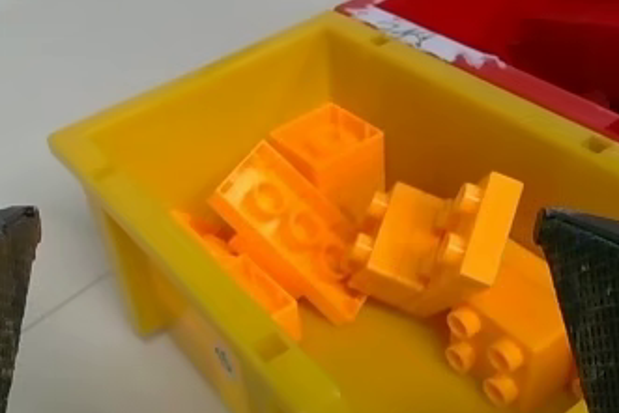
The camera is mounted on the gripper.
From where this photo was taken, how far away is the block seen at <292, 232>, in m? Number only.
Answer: 0.249
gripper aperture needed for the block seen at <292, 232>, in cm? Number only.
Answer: 3.3
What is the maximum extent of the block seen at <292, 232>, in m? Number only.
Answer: 0.061
